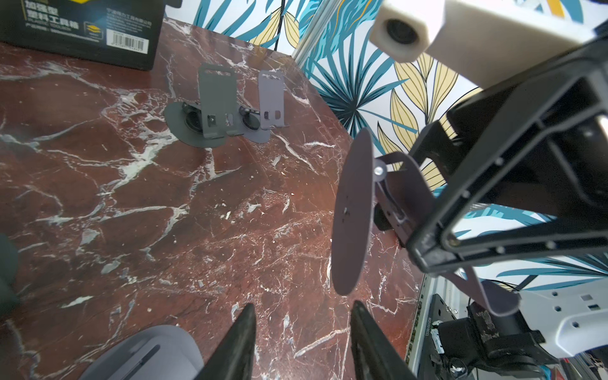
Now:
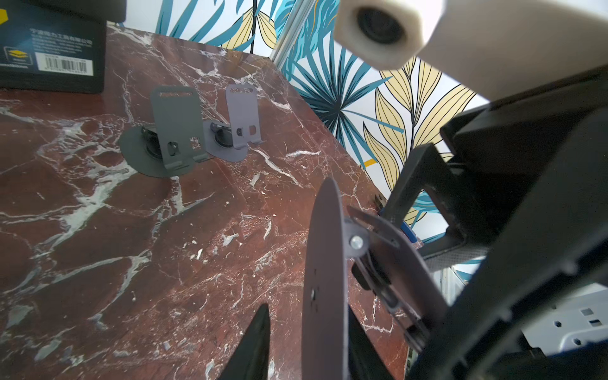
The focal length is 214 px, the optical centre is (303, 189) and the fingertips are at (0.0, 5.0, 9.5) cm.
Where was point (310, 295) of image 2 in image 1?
[343, 211]
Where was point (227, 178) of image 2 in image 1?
[252, 156]
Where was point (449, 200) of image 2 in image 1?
[450, 165]
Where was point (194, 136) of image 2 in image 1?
[228, 113]
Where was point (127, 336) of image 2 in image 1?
[169, 269]
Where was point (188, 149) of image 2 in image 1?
[223, 124]
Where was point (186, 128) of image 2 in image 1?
[223, 104]
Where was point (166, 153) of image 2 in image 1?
[205, 123]
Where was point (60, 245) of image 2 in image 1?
[119, 188]
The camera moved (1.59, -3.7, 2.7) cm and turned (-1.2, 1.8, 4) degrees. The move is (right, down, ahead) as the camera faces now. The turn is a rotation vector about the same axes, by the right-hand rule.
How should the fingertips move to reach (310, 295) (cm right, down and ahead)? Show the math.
Same point in image 1: (343, 211)
Lens distortion: small
Corrected for the turn = (343, 211) rotated by (1.2, -1.8, -4) degrees = (337, 204)
Parallax in y = 204 - 295 = -91 px
Pixels from centre = 204 - 189 = 15 px
Depth = (focal length * move down - pixels from centre * move ahead) / parallax = (214 * (-3.7) - 15 * 2.7) / (-91) = (-791.8 - 40.5) / (-91) = -832.3 / (-91) = 9.1 cm
Right of the camera: about 0.3 cm
Down from the camera: about 4.3 cm
Offset = (right, down, depth) - fingertips = (0.3, 4.3, 9.1) - (0.0, 5.0, 9.5) = (0.3, -0.7, -0.4) cm
Between the fingers? yes
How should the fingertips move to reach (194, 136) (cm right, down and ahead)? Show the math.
Same point in image 1: (228, 113)
Lens distortion: small, but non-square pixels can throw off triangulation
Depth: about 26.7 cm
Right of the camera: about -13.6 cm
Down from the camera: about -6.2 cm
Offset = (right, down, depth) - fingertips = (-13.6, -6.2, 26.7) - (0.0, 5.0, 9.5) = (-13.6, -11.2, 17.2) cm
Between the fingers? no
